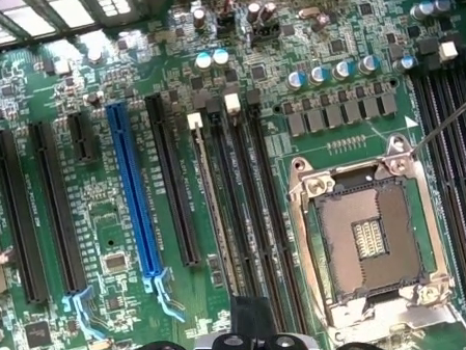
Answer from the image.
[INFO] the CPU socket located at column 371, row 287 width estimate: 0.078 m
[INFO] the CPU socket located at column 371, row 287 distance from viewpoint: 0.218 m
